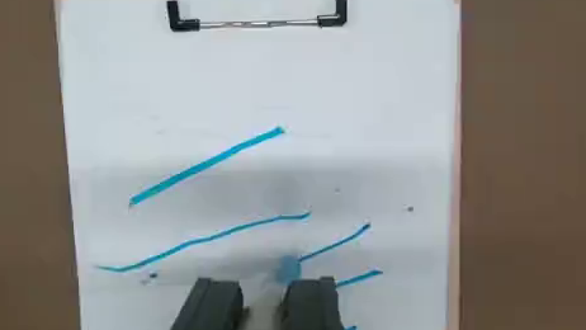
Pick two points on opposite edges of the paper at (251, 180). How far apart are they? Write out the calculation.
True span ≈ 21.7 cm
Endpoints: (70, 180), (452, 180)
Span in the image = 452 − 70 = 382 px
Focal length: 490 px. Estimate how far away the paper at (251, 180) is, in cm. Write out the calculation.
Depth = focal length × true span / span in the image = 490 × 21.7 / 382 = 27.8 cm
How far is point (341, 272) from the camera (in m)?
0.285
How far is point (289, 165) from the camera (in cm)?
27.7
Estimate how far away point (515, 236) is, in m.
0.289
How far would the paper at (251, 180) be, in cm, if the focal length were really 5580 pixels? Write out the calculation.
Depth = focal length × true span / span in the image = 5580 × 21.7 / 382 = 317.0 cm
